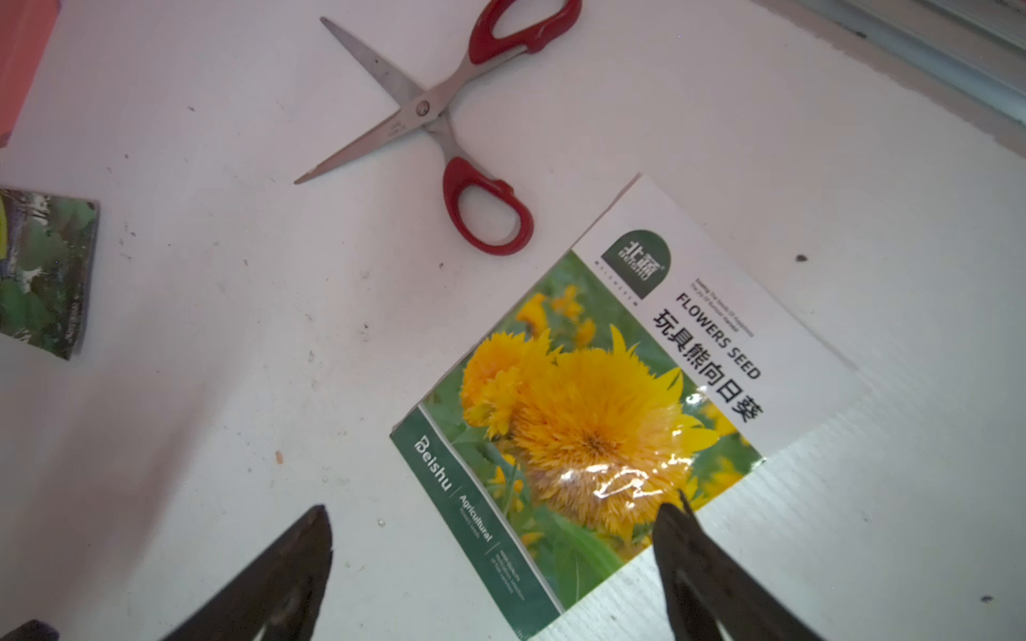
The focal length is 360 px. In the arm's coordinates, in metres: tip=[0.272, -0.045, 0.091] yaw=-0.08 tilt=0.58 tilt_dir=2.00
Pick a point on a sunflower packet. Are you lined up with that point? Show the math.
Sunflower packet: at (646, 377)
Spot straight below the gripper: (549, 442)
Gap right in the picture ≈ 0.043 m
Gap up in the picture ≈ 0.031 m
Picture right, in the arm's axes = (cos(yaw), sin(yaw)) = (cos(-0.08), sin(-0.08)) = (0.997, -0.080)
Picture up, in the arm's axes = (-sin(yaw), cos(yaw)) = (0.080, 0.997)
Move = gap right × picture right + gap up × picture up = 0.043 × (0.997, -0.080) + 0.031 × (0.080, 0.997) = (0.045, 0.027) m
Goal = tip + move = (0.272, -0.045) + (0.045, 0.027) = (0.317, -0.018) m
Distance to move = √(0.045² + 0.027²) = 0.052 m
Lined up (within 0.02 m)? 0.052 ≥ 0.02, so no
